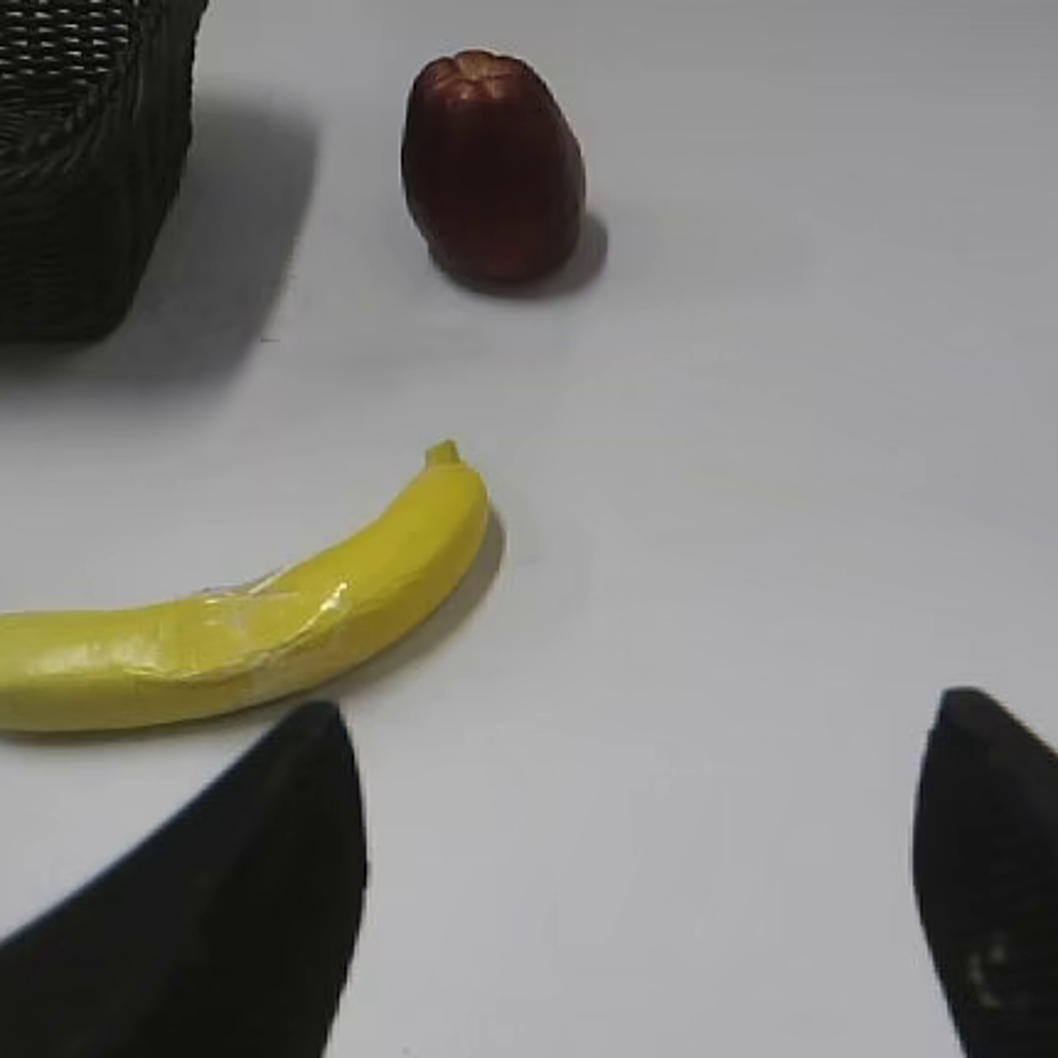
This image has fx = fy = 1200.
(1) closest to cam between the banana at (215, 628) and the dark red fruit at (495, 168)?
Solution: The banana is closest.
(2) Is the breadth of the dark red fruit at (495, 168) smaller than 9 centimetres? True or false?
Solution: True.
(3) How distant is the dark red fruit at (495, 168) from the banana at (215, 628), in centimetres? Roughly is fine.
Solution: Around 21 centimetres, point to point.
